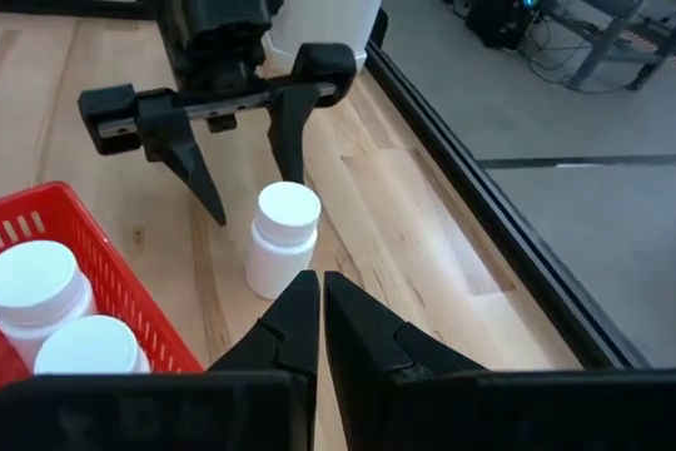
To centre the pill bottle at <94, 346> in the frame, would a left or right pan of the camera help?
left
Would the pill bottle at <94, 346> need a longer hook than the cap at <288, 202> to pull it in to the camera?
no
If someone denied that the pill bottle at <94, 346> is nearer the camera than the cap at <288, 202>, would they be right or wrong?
wrong
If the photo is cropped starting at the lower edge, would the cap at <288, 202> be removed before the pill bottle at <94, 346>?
no
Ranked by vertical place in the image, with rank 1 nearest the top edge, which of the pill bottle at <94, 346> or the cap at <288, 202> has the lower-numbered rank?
the cap
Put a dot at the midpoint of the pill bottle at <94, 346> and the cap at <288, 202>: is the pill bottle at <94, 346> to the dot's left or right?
left
